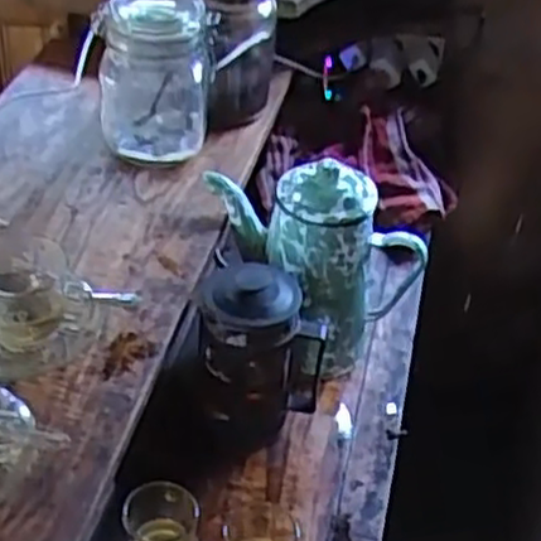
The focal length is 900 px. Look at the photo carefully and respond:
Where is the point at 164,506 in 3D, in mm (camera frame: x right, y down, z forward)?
(-93, 208, 774)

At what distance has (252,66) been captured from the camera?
1008 millimetres

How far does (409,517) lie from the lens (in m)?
1.540

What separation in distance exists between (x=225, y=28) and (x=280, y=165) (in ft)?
0.734

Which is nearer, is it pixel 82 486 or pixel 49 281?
pixel 82 486

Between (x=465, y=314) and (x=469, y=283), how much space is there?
0.063 m

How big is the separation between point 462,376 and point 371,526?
2.642ft

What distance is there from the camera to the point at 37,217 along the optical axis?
84.3 cm

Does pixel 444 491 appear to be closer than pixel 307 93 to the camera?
No

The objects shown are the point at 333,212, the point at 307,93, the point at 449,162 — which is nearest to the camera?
the point at 333,212

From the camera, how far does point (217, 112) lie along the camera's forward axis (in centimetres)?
100.6

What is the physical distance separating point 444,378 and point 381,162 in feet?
1.812

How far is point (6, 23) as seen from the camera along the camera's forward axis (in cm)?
138.0

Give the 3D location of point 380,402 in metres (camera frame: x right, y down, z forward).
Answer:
(0.111, 0.135, 0.908)

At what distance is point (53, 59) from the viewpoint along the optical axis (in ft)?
4.495

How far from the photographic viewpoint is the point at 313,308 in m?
0.862

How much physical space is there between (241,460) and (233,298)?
0.176 m

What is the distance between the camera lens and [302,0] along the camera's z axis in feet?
3.450

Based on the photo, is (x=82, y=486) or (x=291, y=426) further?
(x=291, y=426)

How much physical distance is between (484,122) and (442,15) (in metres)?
0.155

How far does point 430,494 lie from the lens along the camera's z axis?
1551mm

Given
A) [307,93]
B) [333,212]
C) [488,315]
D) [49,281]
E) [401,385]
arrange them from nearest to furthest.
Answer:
1. [49,281]
2. [333,212]
3. [401,385]
4. [307,93]
5. [488,315]

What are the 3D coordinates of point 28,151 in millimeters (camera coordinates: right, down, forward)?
(-318, -155, 1185)
